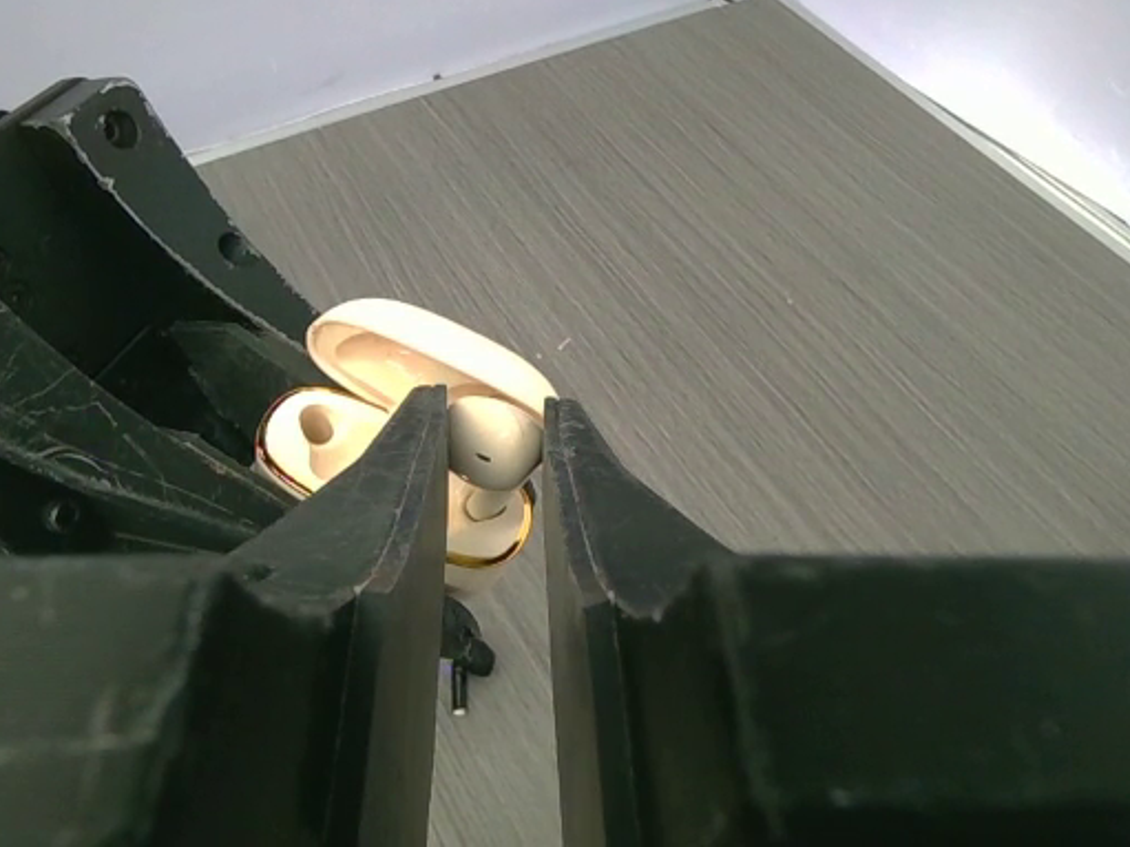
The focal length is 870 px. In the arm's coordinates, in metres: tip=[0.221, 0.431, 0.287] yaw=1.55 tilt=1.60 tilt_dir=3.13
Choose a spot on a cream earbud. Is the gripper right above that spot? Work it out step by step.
Cream earbud: pixel (494, 438)
Where the gripper would land: (493, 419)
Gap right in the picture: about 0.000 m
Gap up in the picture: about -0.003 m
Picture right, in the arm's axes = (cos(yaw), sin(yaw)) = (cos(1.55), sin(1.55)) = (0.021, 1.000)
Picture up, in the arm's axes = (-sin(yaw), cos(yaw)) = (-1.000, 0.021)
Move = gap right * picture right + gap up * picture up = 0.000 * (0.021, 1.000) + (-0.003) * (-1.000, 0.021) = (0.003, 0.000) m
Target = tip + move = (0.221, 0.431) + (0.003, 0.000) = (0.224, 0.431) m
Distance to move = sqrt(0.003^2 + 0.000^2) = 0.003 m
Lined up (within 0.02 m)? 0.003 < 0.02, so yes
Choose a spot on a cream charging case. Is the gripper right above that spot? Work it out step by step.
Cream charging case: pixel (381, 348)
Where the gripper would land: (493, 419)
Gap right in the picture: about -0.021 m
Gap up in the picture: about 0.016 m
Picture right, in the arm's axes = (cos(yaw), sin(yaw)) = (cos(1.55), sin(1.55)) = (0.021, 1.000)
Picture up, in the arm's axes = (-sin(yaw), cos(yaw)) = (-1.000, 0.021)
Move = gap right * picture right + gap up * picture up = -0.021 * (0.021, 1.000) + 0.016 * (-1.000, 0.021) = (-0.016, -0.021) m
Target = tip + move = (0.221, 0.431) + (-0.016, -0.021) = (0.205, 0.410) m
Distance to move = sqrt((-0.016)^2 + (-0.021)^2) = 0.026 m
Lined up (within 0.02 m)? 0.026 >= 0.02, so no
